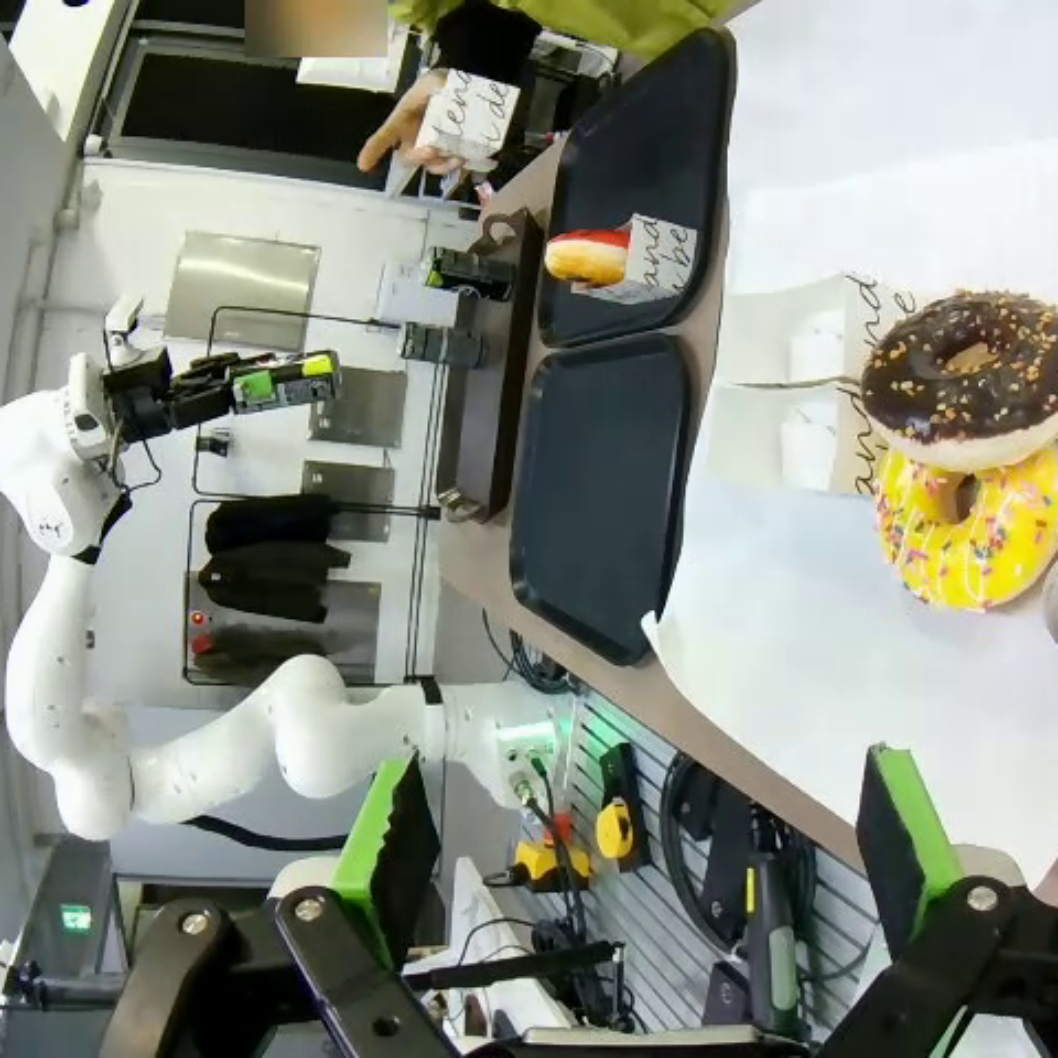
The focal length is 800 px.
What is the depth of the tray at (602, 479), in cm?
71.5
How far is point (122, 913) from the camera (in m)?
2.947
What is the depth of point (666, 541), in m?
0.592
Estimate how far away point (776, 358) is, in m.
0.423
